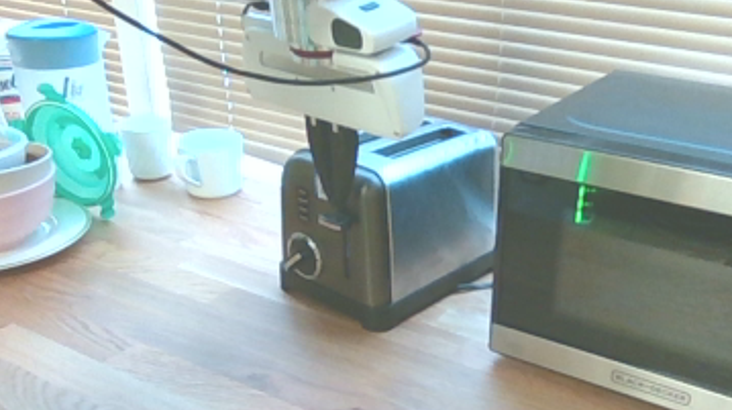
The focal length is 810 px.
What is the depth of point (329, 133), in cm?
76.6
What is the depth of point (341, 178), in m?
0.787
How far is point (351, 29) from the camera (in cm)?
65.7
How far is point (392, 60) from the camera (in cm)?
67.0
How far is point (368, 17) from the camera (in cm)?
66.0
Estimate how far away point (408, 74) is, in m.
0.681
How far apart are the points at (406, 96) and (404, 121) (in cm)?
2.0
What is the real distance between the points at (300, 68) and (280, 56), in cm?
2.6
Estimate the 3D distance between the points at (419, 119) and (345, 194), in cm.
13.2
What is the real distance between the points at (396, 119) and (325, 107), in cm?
8.6
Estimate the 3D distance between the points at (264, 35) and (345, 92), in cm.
10.1
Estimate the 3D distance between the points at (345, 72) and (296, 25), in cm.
5.7
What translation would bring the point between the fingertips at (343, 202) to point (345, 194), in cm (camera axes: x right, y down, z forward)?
0.4, -0.6, -1.8
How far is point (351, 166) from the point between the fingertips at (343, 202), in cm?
4.7
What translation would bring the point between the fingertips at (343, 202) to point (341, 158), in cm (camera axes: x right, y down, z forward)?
0.2, -3.6, -4.9
